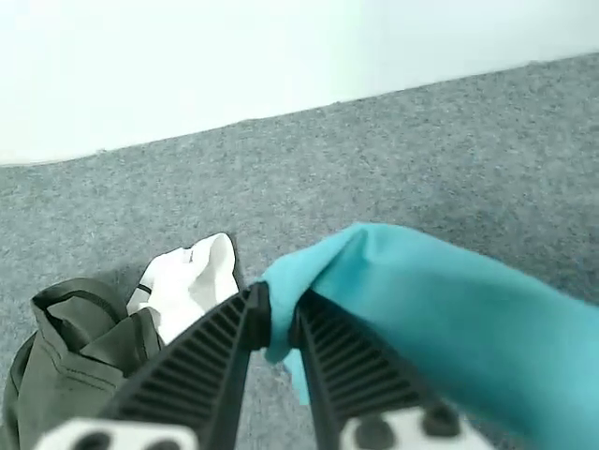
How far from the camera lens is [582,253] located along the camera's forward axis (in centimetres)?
35.8

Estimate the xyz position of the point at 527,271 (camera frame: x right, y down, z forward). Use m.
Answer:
(0.194, 0.038, 0.360)

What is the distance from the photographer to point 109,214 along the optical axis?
18.56 inches

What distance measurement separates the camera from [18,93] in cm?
43.8

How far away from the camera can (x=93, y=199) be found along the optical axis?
486mm

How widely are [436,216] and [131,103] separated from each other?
1.123ft

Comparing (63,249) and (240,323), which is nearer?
(240,323)

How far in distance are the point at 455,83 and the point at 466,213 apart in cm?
16.1

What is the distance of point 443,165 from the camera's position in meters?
0.42

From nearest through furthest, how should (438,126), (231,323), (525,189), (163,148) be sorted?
1. (231,323)
2. (525,189)
3. (438,126)
4. (163,148)

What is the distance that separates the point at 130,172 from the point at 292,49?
233mm

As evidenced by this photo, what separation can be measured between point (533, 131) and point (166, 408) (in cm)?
44.4

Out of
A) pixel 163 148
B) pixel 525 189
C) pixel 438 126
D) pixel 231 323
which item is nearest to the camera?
pixel 231 323

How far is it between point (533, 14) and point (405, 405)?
0.45 m

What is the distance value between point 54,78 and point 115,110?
6.4 centimetres

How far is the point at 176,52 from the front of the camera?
0.41 meters

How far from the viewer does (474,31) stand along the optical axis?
0.42m

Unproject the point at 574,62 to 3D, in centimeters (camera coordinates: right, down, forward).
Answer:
(29.2, -17.3, 44.7)

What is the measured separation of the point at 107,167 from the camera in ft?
1.66

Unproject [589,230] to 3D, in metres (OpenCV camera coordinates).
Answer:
(0.251, 0.003, 0.366)

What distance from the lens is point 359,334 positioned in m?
0.10

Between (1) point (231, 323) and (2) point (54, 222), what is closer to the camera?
(1) point (231, 323)

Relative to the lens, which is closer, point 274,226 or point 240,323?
point 240,323
